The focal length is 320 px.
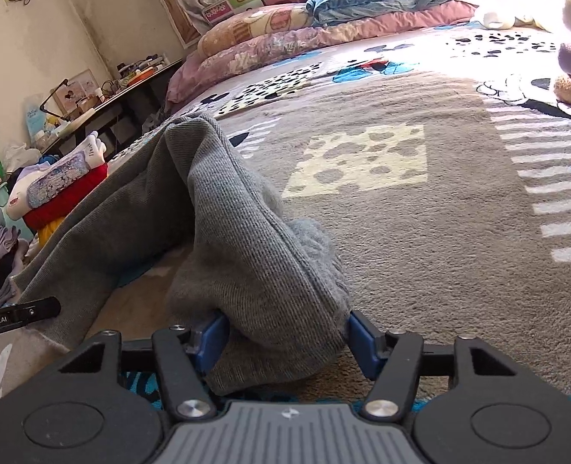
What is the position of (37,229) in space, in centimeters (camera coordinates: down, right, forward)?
(-0.8, -48.9, 49.2)

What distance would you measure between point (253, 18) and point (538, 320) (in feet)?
4.929

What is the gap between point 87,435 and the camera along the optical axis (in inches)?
1.61

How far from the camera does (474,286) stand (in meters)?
0.159

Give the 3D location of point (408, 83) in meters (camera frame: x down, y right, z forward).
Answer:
(-0.235, 0.192, 0.438)

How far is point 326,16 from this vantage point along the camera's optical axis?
102.4 centimetres

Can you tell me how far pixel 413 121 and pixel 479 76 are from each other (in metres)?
0.190

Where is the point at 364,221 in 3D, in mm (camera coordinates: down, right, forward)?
(-9, 61, 241)

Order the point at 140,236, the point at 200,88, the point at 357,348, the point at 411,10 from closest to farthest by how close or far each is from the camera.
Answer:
the point at 357,348 → the point at 140,236 → the point at 411,10 → the point at 200,88

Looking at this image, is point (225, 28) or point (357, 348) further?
point (225, 28)

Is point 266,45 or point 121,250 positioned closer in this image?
point 121,250

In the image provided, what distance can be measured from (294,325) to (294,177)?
22.6cm

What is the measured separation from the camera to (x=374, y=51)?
2.466ft

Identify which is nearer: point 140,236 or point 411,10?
point 140,236

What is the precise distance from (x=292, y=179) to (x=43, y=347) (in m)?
0.349

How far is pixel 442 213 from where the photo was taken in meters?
0.214

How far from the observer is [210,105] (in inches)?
37.78

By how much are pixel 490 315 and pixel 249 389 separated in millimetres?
139

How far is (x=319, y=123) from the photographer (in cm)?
43.3

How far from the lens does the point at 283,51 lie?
44.80 inches

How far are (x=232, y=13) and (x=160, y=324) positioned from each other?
1801 mm

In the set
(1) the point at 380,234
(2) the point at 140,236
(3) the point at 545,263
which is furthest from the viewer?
(2) the point at 140,236

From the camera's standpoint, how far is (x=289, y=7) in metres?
1.158
